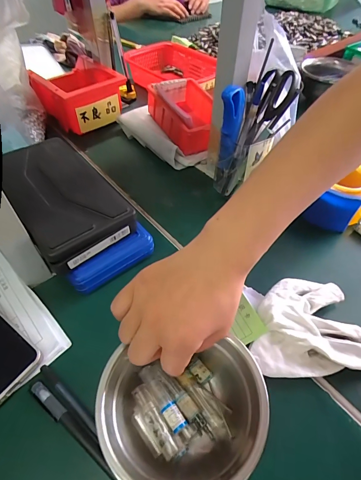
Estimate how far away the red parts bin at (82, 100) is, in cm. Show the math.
Edge pixels: (29, 82), (125, 82)
Real size: about 17.6 cm
Size in pixels = 125 - 29 = 96 px
Focal length: about 300 px
Distance from the camera = focal length * real size / size in pixels = 300 * 17.6 / 96 = 55.0 cm
